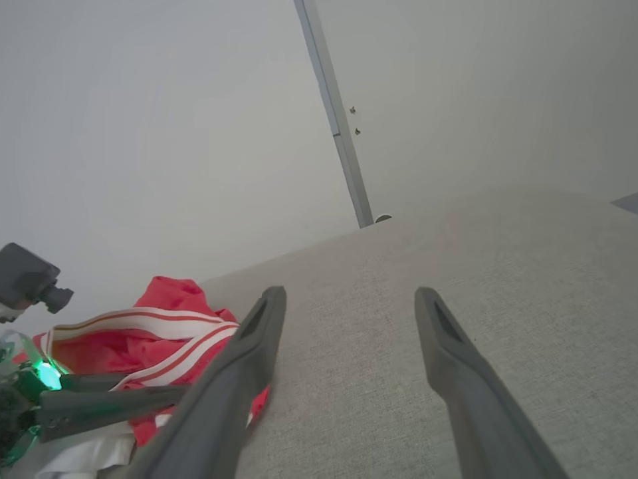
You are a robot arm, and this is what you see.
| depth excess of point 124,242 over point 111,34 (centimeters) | 13.0 |
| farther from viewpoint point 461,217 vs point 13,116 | point 13,116 |
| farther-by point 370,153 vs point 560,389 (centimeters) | 44.2 |
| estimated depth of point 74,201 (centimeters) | 55.6 |
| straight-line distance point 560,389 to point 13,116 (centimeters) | 70.9 |
